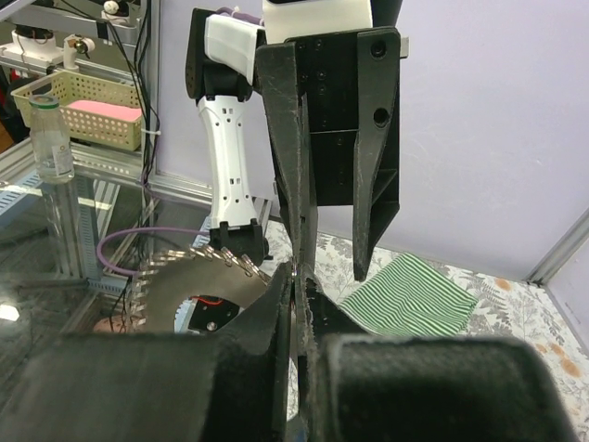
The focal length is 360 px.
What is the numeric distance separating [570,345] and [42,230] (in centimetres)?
108.4

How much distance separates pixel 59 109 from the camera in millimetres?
680

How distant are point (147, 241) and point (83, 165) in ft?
0.922

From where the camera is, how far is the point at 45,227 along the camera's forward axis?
69.1 cm

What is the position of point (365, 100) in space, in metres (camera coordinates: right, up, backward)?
(0.035, 0.060, -0.180)

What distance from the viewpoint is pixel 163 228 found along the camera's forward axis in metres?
0.735

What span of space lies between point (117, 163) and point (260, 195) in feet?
1.126

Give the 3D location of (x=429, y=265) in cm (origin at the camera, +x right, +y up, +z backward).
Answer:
(31.4, -10.2, -83.6)

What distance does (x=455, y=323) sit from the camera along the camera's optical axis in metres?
0.688

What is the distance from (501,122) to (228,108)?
1.808ft

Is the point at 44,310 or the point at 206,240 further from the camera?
the point at 206,240

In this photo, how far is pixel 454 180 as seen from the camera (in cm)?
81.1

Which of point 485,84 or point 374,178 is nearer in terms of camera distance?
point 374,178

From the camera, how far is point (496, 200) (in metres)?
0.829

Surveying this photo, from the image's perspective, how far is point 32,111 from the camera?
66.0cm

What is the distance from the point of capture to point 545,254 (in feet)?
2.981

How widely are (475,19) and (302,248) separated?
0.666 m

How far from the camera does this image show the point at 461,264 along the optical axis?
0.947 m

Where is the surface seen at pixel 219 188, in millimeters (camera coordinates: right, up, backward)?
(-109, 48, -531)

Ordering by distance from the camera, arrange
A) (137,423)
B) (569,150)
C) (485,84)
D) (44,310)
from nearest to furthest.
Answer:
1. (137,423)
2. (44,310)
3. (485,84)
4. (569,150)

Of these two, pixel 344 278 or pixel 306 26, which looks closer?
pixel 306 26

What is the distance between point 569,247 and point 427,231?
340 millimetres

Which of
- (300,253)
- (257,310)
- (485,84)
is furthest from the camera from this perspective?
(485,84)
